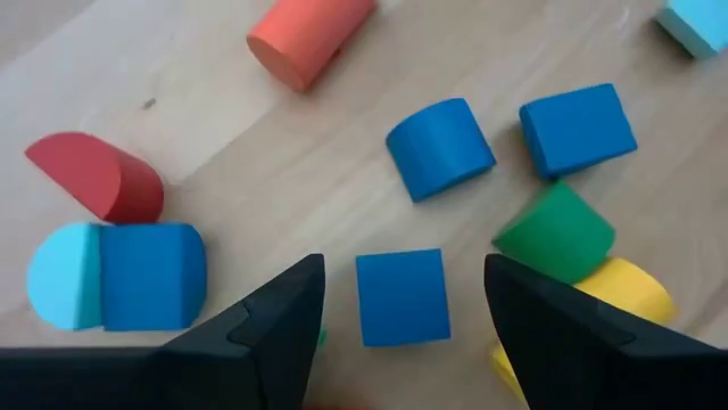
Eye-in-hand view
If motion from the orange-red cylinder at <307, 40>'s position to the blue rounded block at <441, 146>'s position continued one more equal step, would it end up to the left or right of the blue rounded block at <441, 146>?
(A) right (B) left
A
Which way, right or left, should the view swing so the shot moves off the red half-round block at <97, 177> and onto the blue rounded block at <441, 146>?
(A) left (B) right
B
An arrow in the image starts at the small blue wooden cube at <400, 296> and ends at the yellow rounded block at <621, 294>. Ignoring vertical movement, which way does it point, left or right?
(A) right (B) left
A
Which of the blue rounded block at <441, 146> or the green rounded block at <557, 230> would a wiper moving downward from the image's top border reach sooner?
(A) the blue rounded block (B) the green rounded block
A
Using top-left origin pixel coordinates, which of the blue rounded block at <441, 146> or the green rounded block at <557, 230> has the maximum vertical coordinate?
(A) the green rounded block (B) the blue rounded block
A
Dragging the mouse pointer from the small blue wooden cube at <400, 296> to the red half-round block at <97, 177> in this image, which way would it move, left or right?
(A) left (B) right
A
